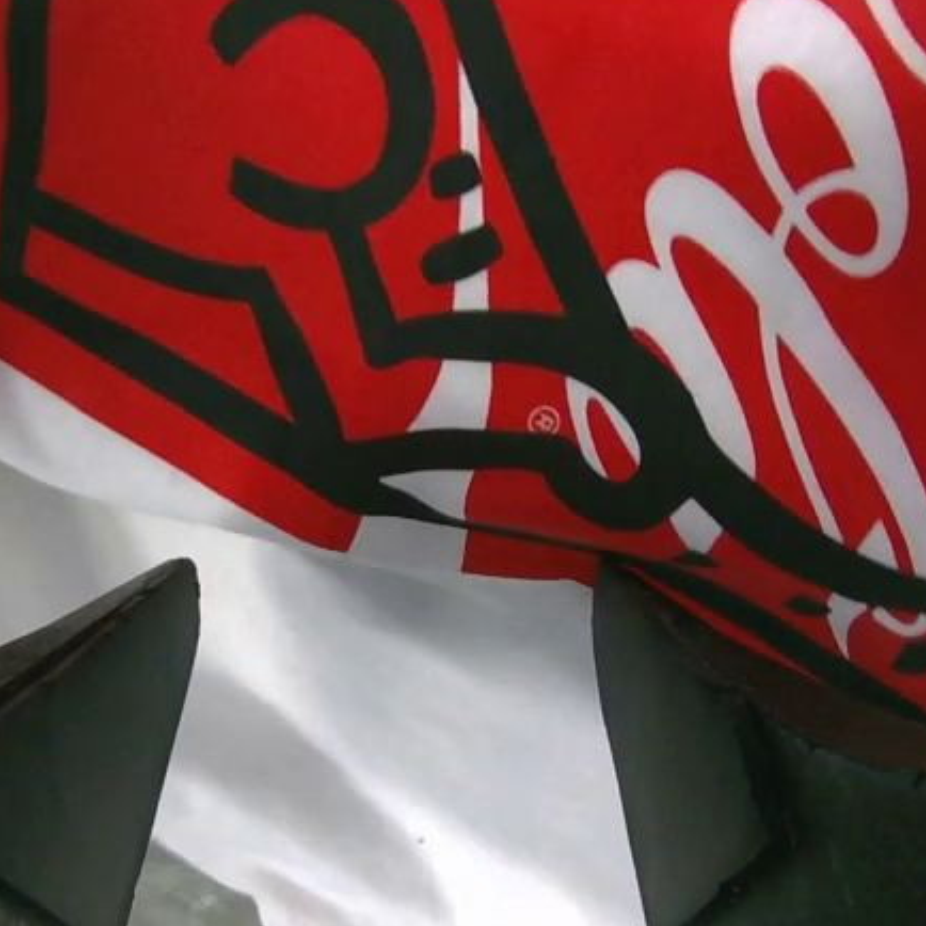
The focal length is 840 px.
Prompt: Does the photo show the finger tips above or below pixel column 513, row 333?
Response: Below.

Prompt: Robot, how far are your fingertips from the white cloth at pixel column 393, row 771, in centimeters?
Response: 5.7 centimeters.

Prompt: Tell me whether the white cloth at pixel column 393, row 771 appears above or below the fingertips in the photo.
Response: Below.

